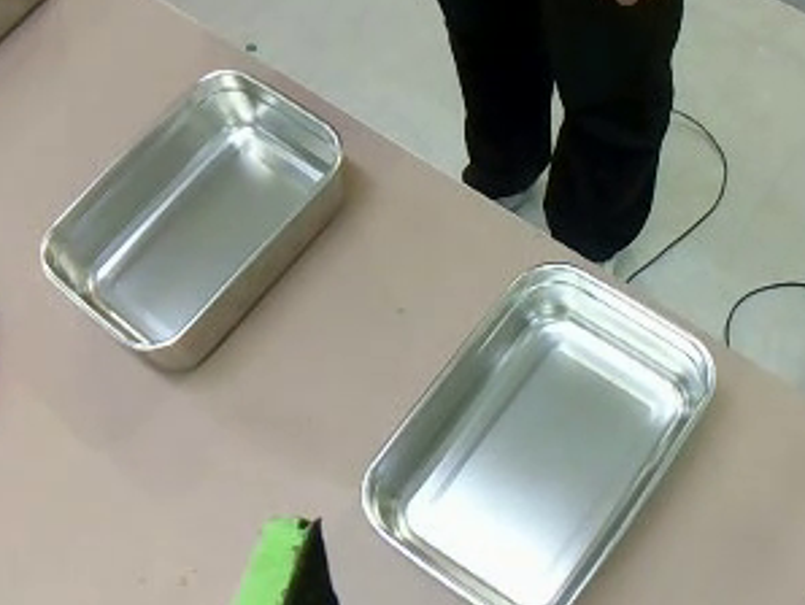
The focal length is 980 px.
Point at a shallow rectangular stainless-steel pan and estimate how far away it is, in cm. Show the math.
Location: (547, 433)
Endpoints: (441, 577), (637, 302)
Span in the image = sqrt((637 - 441)^2 + (577 - 302)^2) = 338 px
Physical span ≈ 18.9 cm
Depth = focal length * physical span / span in the image = 980 * 18.9 / 338 = 54.8 cm
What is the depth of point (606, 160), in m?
1.295
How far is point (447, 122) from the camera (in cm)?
176.0
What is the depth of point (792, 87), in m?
1.793
